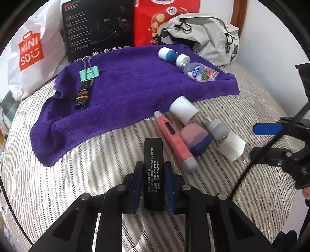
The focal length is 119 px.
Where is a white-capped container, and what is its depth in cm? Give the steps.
Location: (184, 109)
Edge pixels: (174, 101), (194, 120)
Apparent size = sqrt((194 - 174)**2 + (120 - 101)**2) = 28 px
Real size ~ 3.5 cm
Distance = focal length * real size / apparent size = 119 * 3.5 / 28 = 14.9 cm
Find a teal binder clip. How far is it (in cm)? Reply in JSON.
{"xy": [89, 72], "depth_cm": 20.1}
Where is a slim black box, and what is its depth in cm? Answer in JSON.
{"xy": [152, 171], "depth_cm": 11.5}
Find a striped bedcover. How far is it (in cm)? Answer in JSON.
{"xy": [93, 174], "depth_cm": 11.7}
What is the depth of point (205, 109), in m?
0.180
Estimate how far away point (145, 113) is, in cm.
15.1
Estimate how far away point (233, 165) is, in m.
0.128
